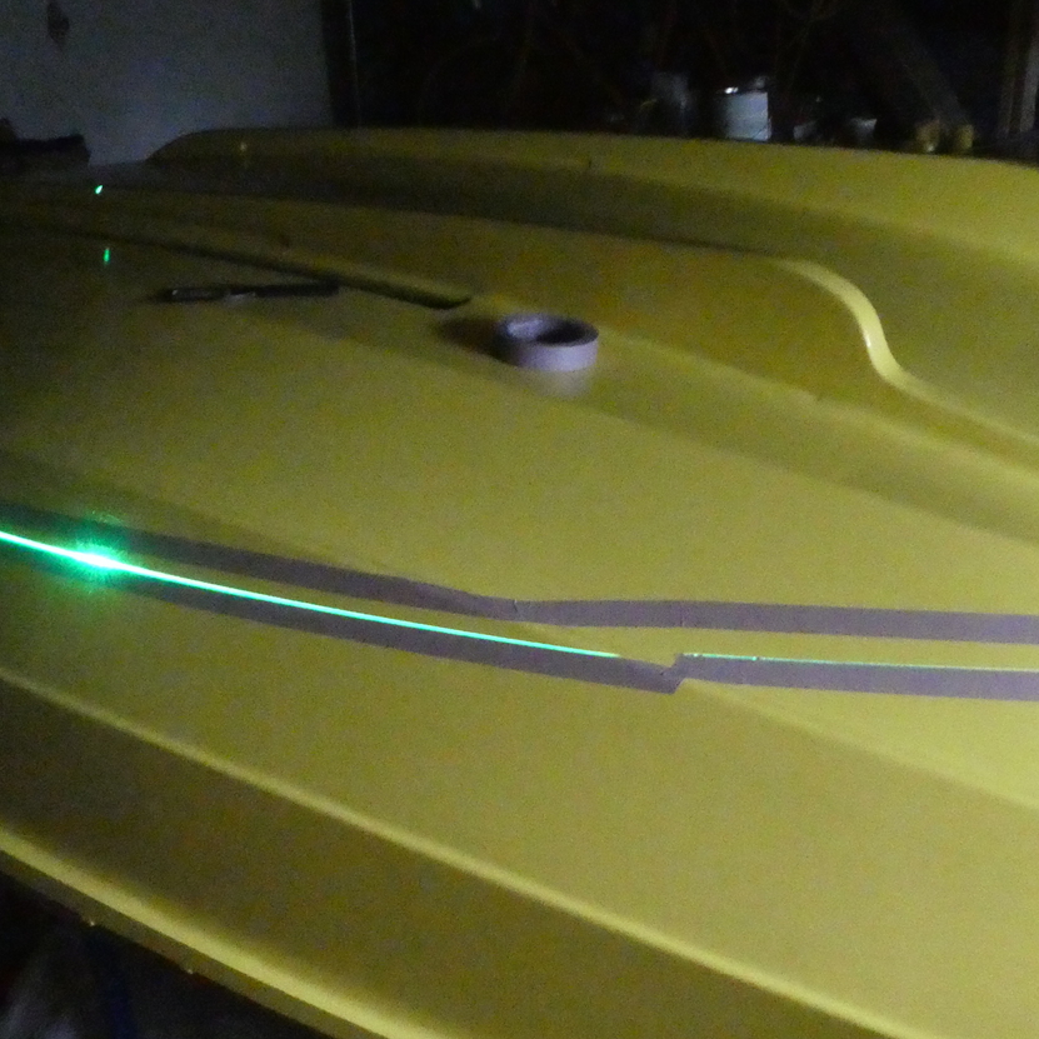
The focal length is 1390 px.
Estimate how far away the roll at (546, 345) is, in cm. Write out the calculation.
Endpoints: (494, 337), (597, 345)
Actual span ≈ 9.9 cm
Apparent span = √((597 − 494)² + (345 − 337)²) = 103 px
Depth = focal length × actual span / apparent span = 1390 × 9.9 / 103 = 133.6 cm
